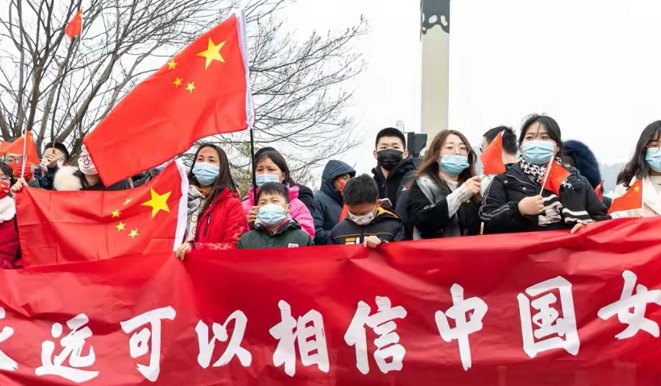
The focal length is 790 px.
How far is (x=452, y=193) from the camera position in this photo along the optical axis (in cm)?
441

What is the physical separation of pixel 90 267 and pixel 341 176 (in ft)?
8.29

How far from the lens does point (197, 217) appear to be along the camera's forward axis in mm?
5114

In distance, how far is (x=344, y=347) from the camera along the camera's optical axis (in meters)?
4.27

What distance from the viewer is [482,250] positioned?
4184mm

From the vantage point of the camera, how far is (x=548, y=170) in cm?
414

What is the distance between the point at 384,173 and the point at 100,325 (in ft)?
8.36

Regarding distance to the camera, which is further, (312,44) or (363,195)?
(312,44)

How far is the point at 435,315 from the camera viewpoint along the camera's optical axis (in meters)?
4.21

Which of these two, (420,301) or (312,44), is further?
(312,44)

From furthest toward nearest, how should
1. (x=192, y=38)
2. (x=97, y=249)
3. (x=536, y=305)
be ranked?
(x=192, y=38) → (x=97, y=249) → (x=536, y=305)

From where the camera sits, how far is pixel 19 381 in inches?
178

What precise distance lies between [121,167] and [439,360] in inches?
80.8

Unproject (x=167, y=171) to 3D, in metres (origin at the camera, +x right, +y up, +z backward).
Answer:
(-0.97, 0.12, -4.72)

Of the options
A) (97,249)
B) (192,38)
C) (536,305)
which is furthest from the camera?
(192,38)

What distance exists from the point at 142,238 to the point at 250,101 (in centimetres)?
118

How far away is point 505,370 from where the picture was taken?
13.5 ft

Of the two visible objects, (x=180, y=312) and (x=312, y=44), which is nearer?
(x=180, y=312)

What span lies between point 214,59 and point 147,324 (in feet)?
5.03

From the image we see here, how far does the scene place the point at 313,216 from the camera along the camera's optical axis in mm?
6097

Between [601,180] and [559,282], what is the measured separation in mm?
2517

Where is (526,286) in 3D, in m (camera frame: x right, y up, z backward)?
(1.05, -0.50, -4.17)

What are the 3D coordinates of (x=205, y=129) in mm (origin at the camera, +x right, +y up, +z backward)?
(-695, 352, -4427)
